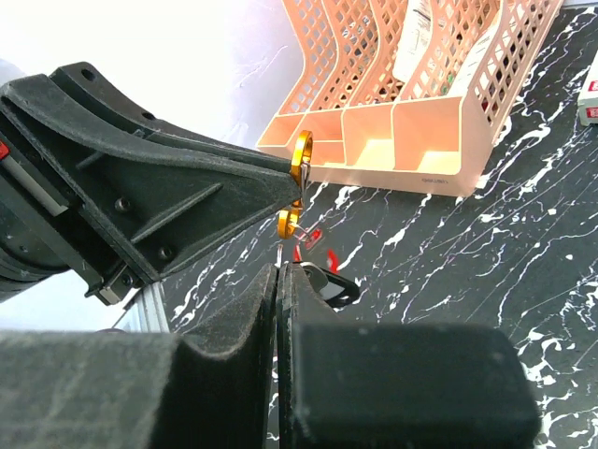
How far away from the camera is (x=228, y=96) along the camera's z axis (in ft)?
2.223

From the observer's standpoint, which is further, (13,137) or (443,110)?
(443,110)

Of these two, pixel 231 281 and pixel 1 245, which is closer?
pixel 1 245

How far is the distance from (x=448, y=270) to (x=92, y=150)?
0.326 m

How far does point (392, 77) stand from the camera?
0.524 m

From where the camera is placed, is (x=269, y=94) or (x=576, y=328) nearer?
(x=576, y=328)

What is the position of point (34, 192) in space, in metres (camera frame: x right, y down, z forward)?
(-0.109, -0.015, 0.149)

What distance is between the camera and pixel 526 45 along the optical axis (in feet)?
1.415

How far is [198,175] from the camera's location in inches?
6.42

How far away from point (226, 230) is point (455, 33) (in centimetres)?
45.0

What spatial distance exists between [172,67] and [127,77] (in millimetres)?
74

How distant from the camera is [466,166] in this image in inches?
14.87

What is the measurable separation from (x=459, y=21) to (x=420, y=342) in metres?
0.556

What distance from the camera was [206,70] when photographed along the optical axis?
25.34 inches

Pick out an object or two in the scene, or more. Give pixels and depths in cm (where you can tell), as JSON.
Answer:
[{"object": "black-headed key", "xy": [336, 285], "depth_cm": 16.5}, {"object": "red-headed key", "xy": [315, 238], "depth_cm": 51.8}, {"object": "keyring", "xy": [301, 161]}]

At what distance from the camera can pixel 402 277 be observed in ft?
1.302

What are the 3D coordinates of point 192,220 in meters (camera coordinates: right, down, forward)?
(-0.051, -0.004, 0.175)

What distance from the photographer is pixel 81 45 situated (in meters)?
0.554
